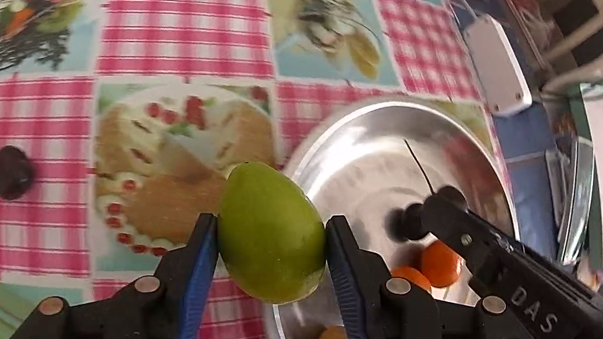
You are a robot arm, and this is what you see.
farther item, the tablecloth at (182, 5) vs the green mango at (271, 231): The tablecloth.
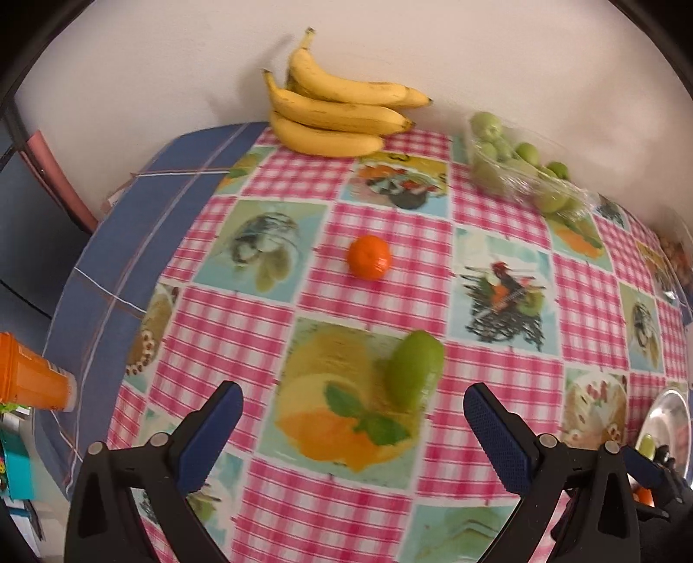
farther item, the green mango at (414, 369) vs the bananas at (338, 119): The bananas.
